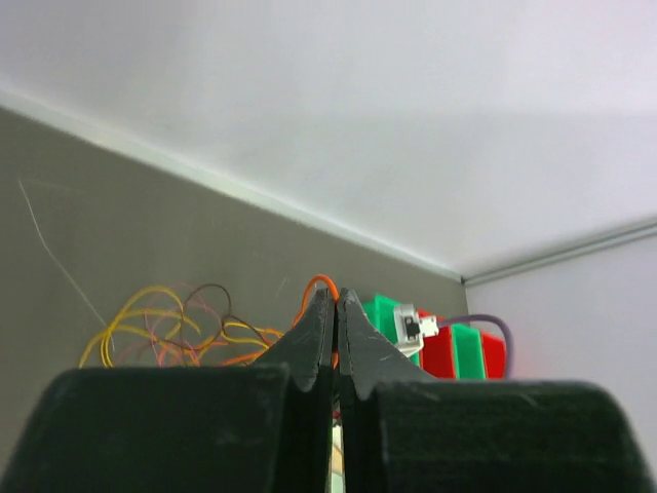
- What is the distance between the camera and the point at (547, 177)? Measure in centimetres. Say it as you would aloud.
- Seventy-two centimetres
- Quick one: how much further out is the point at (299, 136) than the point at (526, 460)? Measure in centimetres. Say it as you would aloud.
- Fifty-eight centimetres
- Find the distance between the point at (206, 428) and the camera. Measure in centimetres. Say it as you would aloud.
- Three centimetres
